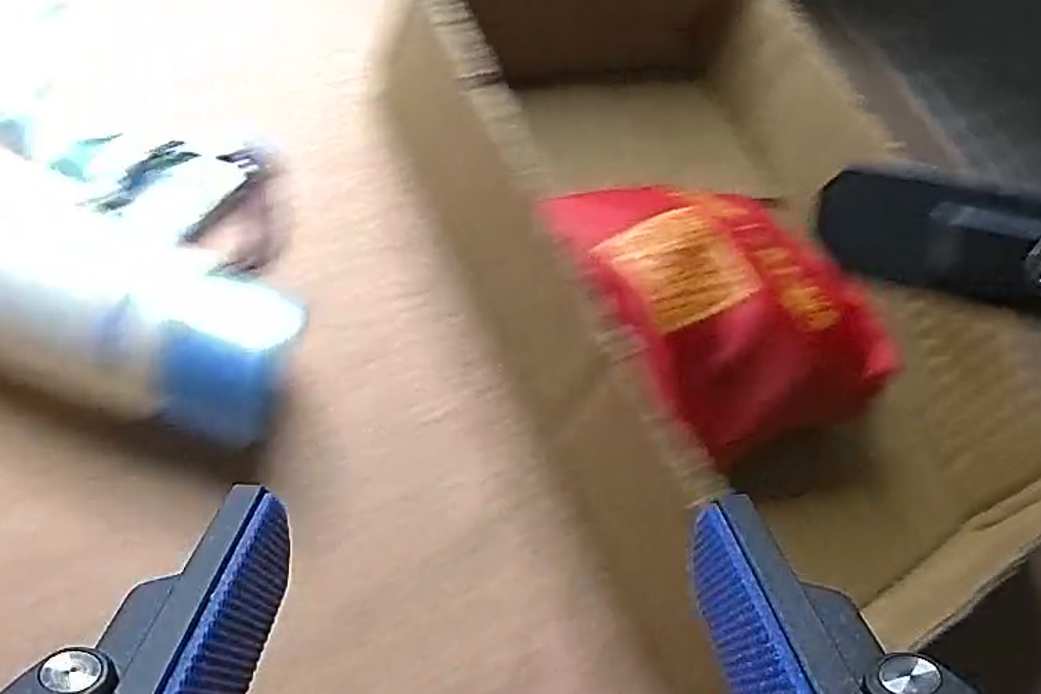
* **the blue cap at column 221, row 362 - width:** 0.034 metres.
